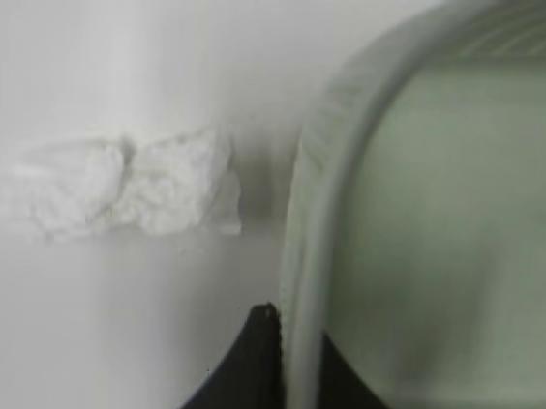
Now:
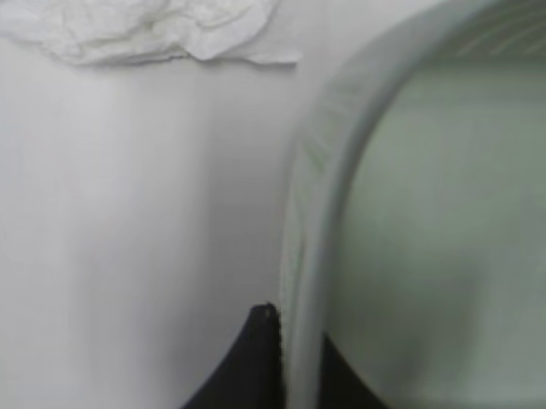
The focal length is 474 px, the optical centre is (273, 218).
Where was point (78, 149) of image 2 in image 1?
[56, 307]
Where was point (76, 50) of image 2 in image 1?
[49, 236]
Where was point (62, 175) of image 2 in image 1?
[43, 328]
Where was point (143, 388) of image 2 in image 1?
out of view
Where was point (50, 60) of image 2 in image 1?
[29, 240]
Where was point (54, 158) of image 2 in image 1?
[36, 315]
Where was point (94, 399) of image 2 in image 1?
out of view
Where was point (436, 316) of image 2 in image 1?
out of view
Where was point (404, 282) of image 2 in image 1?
out of view
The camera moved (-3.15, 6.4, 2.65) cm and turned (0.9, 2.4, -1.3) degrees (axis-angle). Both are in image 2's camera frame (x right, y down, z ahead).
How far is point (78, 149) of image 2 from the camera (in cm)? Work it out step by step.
Match in image 1: (56, 307)
Lens distortion: small
Without the rotation = (56, 307) rotated by (-0.9, -2.4, 1.3) degrees = (29, 311)
Disparity in y = 311 - 149 = 162 px
Pixels from centre = 311 - 218 = 93 px
Depth = (focal length * move down - pixels from centre * move ahead) / disparity = (474 * 6.4 - 93 * 2.65) / 162 = (3033.6 - 246.45) / 162 = 2787.15 / 162 = 17.2 cm
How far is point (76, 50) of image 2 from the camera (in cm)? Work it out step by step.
Match in image 1: (49, 236)
Lens distortion: small
Without the rotation = (49, 236) rotated by (-0.9, -2.4, 1.3) degrees = (24, 238)
Disparity in y = 238 - 50 = 188 px
Pixels from centre = 238 - 218 = 20 px
Depth = (focal length * move down - pixels from centre * move ahead) / disparity = (474 * 6.4 - 20 * 2.65) / 188 = (3033.6 - 53) / 188 = 2980.6 / 188 = 15.9 cm
